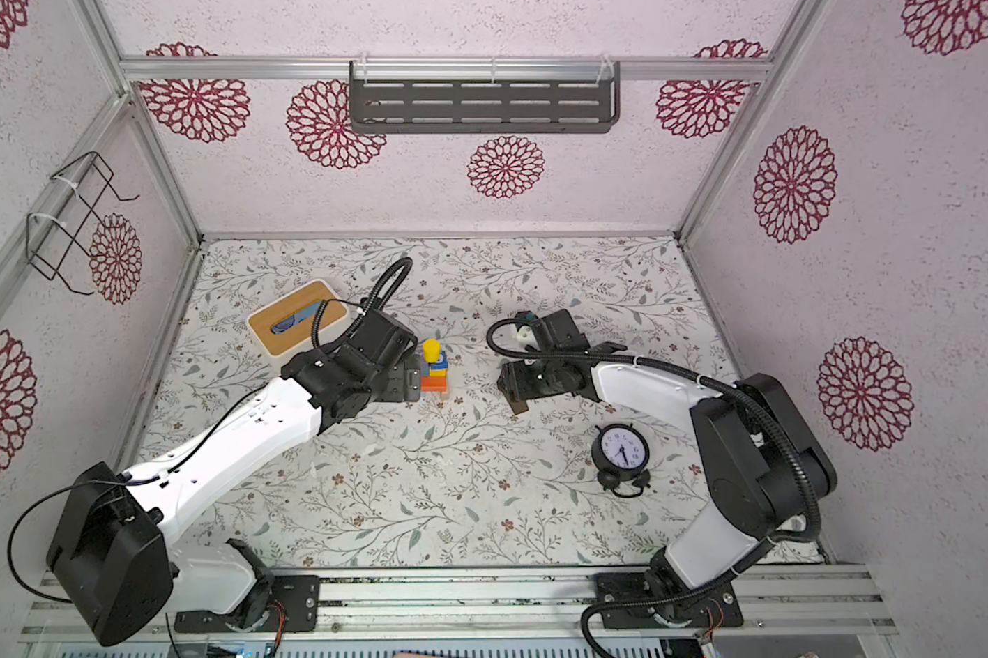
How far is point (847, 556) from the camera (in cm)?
81.8
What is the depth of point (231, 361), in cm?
102.2
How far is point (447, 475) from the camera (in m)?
0.881
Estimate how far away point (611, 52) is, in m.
0.945
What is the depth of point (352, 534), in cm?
82.1
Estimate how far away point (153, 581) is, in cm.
43.0
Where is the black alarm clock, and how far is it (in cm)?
(620, 452), 87.5 cm
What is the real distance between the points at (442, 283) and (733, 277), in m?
0.625
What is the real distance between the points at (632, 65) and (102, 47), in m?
0.931
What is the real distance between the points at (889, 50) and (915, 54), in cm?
4.7
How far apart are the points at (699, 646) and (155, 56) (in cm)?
127.9
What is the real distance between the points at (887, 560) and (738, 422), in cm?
54.8
